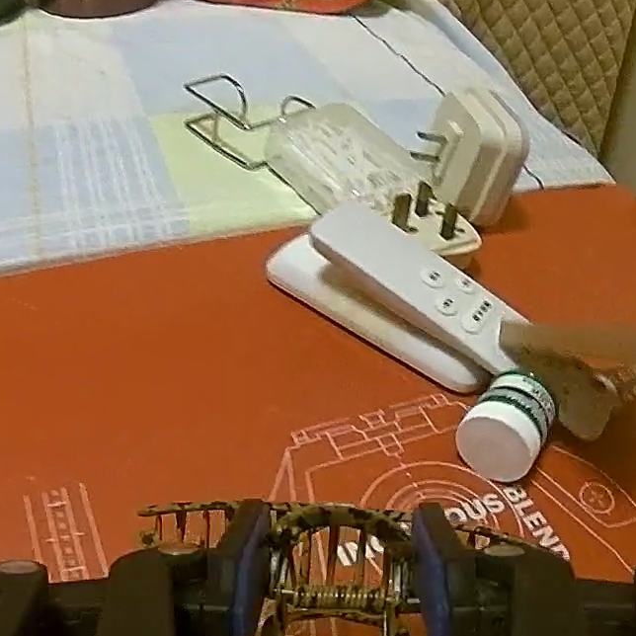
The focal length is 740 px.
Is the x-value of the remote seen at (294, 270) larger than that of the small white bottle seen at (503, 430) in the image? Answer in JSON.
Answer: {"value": "no"}
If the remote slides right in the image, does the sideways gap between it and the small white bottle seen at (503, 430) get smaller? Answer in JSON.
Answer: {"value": "yes"}
